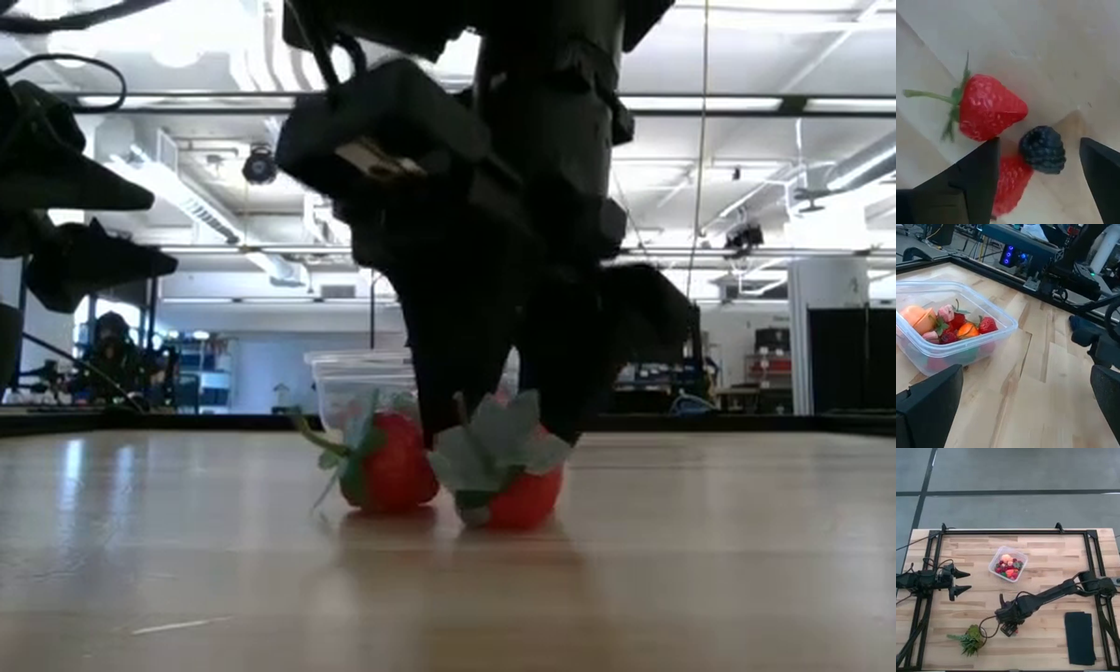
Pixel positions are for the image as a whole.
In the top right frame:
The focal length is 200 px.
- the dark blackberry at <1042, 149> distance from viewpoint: 4 inches.
